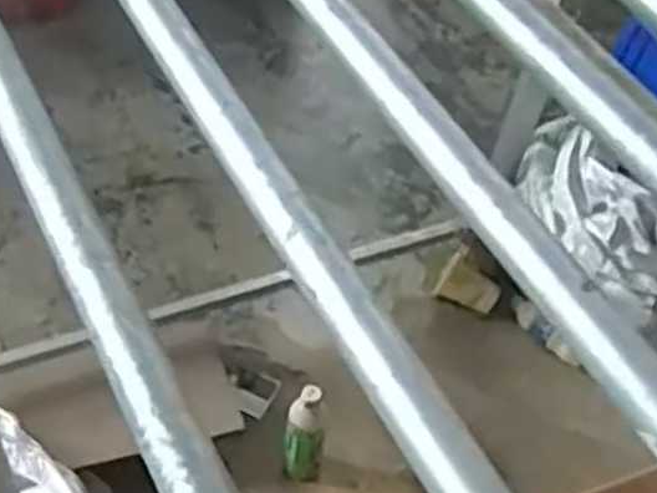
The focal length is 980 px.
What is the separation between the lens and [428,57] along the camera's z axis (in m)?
2.333

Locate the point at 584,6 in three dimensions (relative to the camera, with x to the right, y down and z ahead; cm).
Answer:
(38.8, -36.5, 159.9)

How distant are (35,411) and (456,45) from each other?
4.240ft

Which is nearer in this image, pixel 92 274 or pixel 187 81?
pixel 92 274

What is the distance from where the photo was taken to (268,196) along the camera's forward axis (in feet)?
2.364

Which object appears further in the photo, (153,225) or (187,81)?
(153,225)

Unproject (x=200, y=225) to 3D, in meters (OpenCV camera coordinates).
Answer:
(-0.254, -0.041, 1.937)

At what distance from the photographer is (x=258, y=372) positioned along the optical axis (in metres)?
1.736

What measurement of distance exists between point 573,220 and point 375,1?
111.3 centimetres

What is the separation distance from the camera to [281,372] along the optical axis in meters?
1.734

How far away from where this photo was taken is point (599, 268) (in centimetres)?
163.1

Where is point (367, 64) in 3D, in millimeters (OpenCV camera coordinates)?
(31, -151, 842)

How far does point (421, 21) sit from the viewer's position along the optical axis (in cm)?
249.0

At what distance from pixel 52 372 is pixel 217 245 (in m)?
0.482

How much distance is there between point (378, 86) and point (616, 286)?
953mm

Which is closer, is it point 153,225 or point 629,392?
point 629,392

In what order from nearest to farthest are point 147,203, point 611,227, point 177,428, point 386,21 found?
1. point 177,428
2. point 611,227
3. point 147,203
4. point 386,21

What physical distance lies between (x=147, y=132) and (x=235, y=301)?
1.703 ft

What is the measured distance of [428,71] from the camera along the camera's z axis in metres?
2.321

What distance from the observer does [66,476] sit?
4.552 feet

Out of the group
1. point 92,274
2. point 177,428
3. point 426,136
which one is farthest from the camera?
point 426,136

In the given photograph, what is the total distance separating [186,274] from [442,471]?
1.364 metres

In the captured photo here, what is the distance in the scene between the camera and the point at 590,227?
5.317 ft
